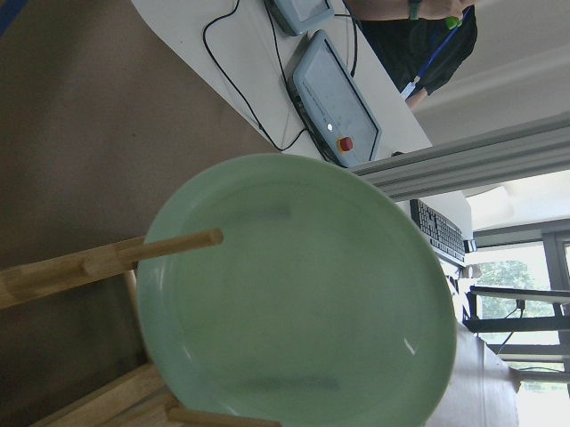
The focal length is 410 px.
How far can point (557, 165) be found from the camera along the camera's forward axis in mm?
467

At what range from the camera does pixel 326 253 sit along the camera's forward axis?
0.275 metres

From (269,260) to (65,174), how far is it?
190 millimetres

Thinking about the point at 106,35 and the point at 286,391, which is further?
the point at 106,35

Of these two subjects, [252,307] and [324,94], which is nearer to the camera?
[252,307]

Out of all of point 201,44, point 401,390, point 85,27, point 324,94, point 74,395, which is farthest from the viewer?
point 324,94

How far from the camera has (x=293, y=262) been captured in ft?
0.901

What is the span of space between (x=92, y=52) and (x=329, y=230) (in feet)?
0.925

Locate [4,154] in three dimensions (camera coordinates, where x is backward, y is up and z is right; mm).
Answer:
(-304, 46, -208)

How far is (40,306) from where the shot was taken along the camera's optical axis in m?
0.303

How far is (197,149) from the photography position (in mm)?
462

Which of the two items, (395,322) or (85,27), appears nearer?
(395,322)

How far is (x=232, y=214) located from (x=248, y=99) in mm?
505

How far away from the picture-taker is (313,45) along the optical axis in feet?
2.917

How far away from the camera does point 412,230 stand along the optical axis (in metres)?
0.263

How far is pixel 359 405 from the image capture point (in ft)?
0.839

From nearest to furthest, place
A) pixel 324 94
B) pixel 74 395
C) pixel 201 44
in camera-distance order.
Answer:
pixel 74 395, pixel 201 44, pixel 324 94

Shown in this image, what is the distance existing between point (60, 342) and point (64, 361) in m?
0.015

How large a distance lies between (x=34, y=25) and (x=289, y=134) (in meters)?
0.523

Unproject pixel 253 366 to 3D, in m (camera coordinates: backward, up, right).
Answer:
(-0.266, -0.096, -0.021)

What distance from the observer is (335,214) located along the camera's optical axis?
0.271 meters

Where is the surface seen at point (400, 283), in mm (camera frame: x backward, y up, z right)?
(-270, -44, 75)

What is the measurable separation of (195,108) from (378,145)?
75.4 cm
